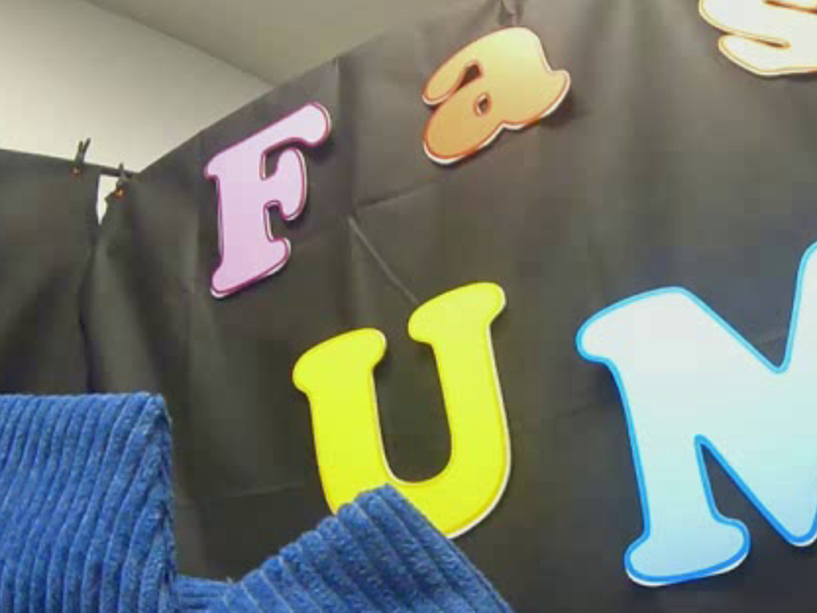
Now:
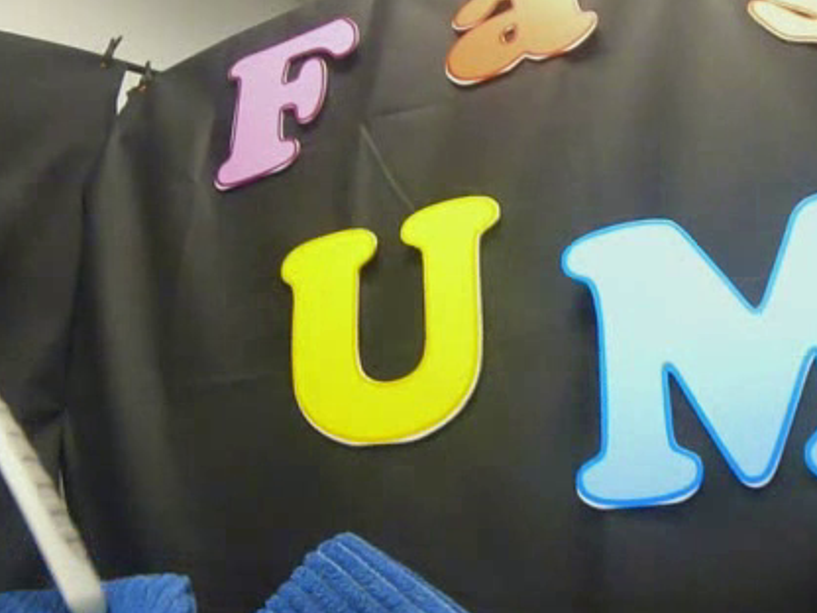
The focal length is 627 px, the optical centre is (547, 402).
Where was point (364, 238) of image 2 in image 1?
[372, 338]
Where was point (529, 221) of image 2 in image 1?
[536, 302]
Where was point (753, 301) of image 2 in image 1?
[775, 360]
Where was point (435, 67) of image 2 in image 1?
[413, 147]
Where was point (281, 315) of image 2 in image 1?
[300, 423]
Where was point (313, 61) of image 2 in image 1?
[288, 153]
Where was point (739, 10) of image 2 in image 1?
[709, 49]
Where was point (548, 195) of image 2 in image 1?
[551, 273]
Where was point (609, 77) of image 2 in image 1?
[592, 138]
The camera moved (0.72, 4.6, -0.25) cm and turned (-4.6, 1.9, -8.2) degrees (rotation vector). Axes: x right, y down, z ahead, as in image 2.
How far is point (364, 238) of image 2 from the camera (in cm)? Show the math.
Same point in image 1: (372, 338)
Lens distortion: too large to triangulate
Depth by eye ≈ 76.3 cm
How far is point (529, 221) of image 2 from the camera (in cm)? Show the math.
Same point in image 1: (536, 302)
Lens distortion: too large to triangulate
Depth by eye ≈ 67.6 cm
